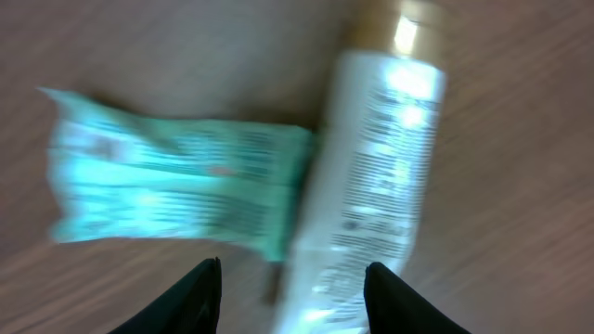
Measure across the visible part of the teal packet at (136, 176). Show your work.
True size ≈ 14.9 cm
Endpoints: (49, 165), (296, 197)
Size in pixels = √((296 − 49)² + (197 − 165)²) = 249 px
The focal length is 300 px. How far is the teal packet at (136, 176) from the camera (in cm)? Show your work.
Depth = focal length × true size ÷ size in pixels = 300 × 14.9 ÷ 249 = 18.0 cm
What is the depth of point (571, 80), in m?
0.19
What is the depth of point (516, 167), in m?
0.20
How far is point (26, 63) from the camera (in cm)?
16.5
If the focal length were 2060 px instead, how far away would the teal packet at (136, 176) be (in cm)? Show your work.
Depth = focal length × true size ÷ size in pixels = 2060 × 14.9 ÷ 249 = 123.3 cm
